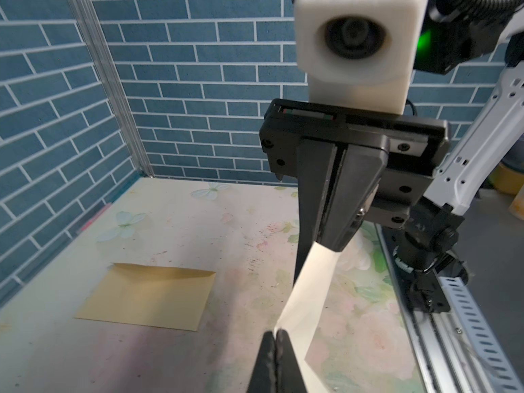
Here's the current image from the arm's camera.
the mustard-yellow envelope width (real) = 11 cm
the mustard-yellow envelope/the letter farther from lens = the mustard-yellow envelope
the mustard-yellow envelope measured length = 22 cm
